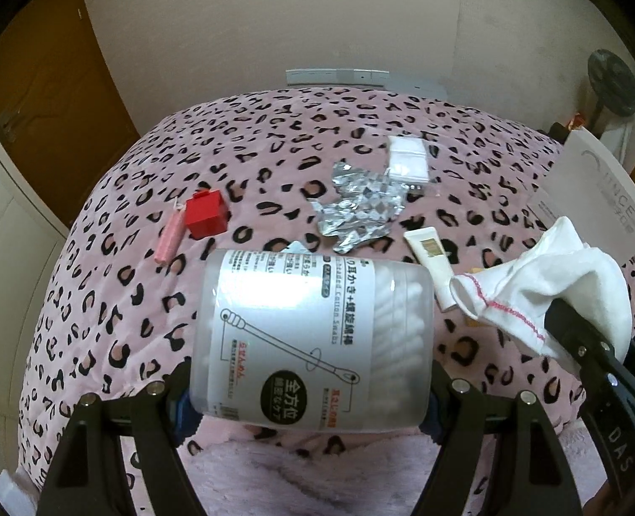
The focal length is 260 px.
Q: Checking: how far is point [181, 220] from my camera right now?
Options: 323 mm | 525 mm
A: 323 mm
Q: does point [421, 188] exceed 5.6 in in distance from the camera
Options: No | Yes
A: Yes
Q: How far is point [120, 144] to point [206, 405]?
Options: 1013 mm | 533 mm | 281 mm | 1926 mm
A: 1926 mm
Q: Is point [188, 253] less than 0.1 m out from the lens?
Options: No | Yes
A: No
